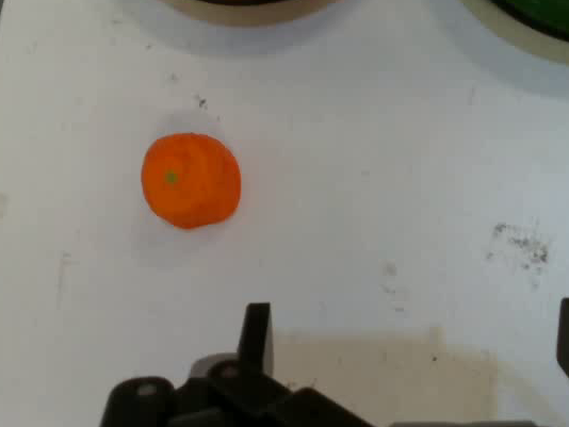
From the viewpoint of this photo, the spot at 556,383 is 0.380 m away.
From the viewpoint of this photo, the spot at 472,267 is 0.399 m away.
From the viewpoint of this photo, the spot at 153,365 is 0.451 m away.
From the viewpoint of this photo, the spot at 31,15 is 0.510 m away.
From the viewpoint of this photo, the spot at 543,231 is 0.391 m away.
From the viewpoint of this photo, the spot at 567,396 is 0.378 m away.
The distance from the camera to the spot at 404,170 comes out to 0.418 m.
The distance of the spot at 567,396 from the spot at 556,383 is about 0.009 m.
